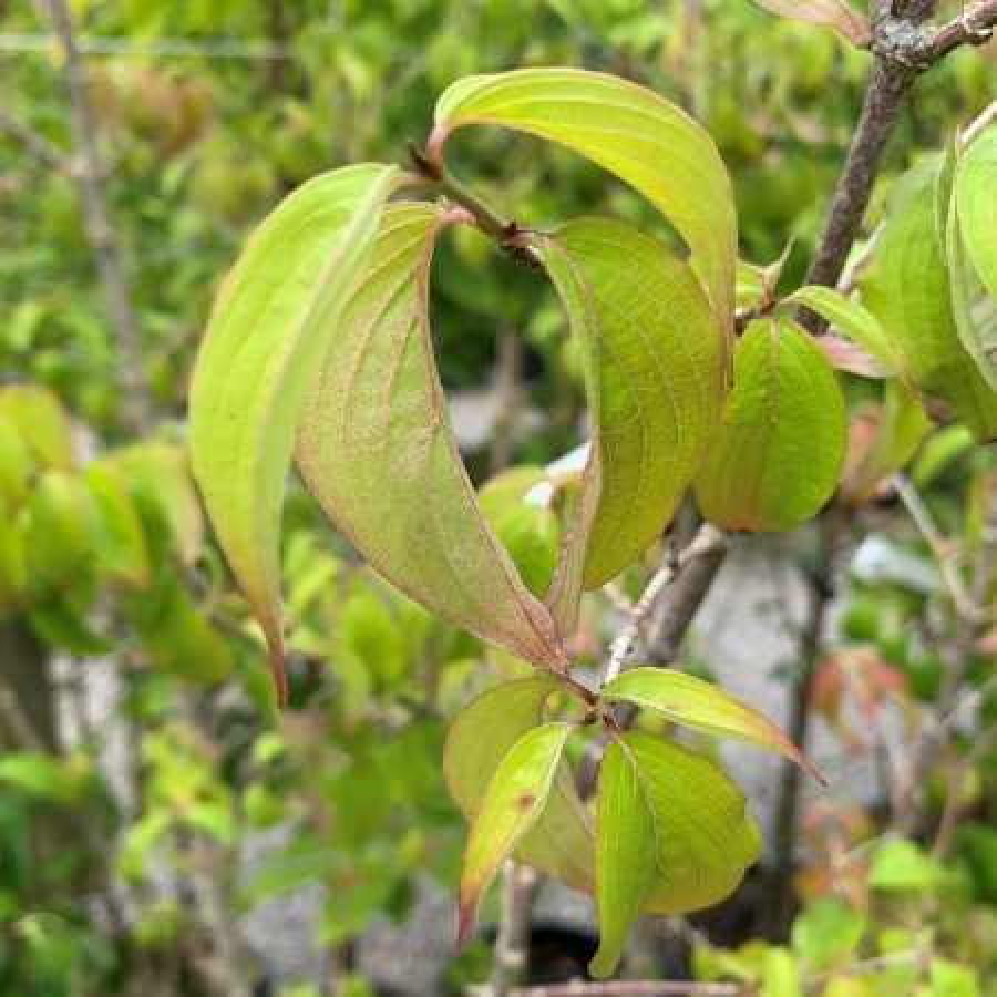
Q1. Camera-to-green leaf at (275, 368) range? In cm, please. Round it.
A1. 23

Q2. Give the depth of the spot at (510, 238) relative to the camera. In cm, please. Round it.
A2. 28

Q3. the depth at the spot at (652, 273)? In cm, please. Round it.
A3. 28

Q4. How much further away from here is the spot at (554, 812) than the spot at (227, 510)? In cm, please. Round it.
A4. 9

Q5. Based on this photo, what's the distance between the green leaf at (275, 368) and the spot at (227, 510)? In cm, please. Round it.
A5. 2

